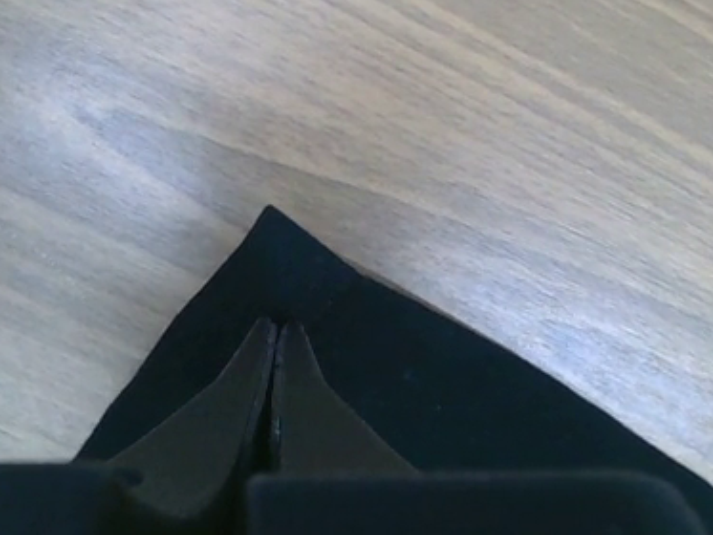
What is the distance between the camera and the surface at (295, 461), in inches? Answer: approximately 3.2 inches
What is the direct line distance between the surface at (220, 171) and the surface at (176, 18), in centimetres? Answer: approximately 3.6 centimetres
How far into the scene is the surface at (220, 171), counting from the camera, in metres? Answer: approximately 0.172 metres
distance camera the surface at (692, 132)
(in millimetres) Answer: approximately 185 millimetres
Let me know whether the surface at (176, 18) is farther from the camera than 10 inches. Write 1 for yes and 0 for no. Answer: 0
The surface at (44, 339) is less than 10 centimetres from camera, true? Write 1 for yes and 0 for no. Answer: 0
